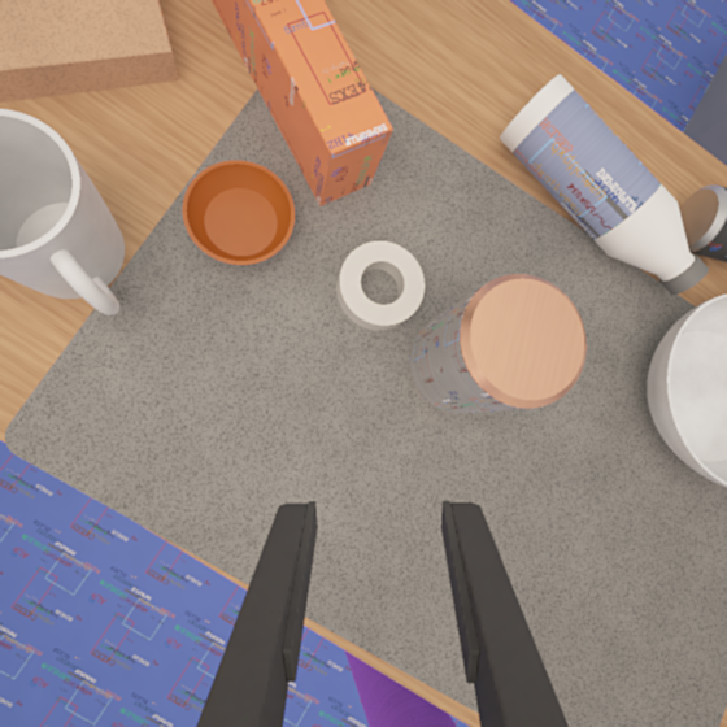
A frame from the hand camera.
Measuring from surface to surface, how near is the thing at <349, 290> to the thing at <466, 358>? approximately 1.3 cm
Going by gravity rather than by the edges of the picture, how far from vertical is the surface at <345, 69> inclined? approximately 90 degrees
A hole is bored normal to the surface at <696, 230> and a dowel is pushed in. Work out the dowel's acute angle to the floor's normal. approximately 90 degrees
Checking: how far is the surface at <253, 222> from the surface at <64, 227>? approximately 13.2 cm
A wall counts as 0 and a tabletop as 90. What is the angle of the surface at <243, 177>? approximately 31 degrees
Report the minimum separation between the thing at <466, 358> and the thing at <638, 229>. approximately 10.9 cm
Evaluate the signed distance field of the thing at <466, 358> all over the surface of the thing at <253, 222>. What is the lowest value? approximately 11.2 cm
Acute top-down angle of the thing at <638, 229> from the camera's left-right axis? approximately 45 degrees
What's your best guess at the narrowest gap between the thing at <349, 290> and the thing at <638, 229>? approximately 12.0 cm
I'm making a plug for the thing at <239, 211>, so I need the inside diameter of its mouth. approximately 6.9 cm
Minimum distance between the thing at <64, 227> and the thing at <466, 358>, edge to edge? approximately 18.9 cm
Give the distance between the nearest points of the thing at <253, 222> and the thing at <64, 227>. approximately 4.2 cm
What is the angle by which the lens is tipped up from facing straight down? approximately 13 degrees
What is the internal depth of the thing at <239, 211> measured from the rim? approximately 1.7 cm
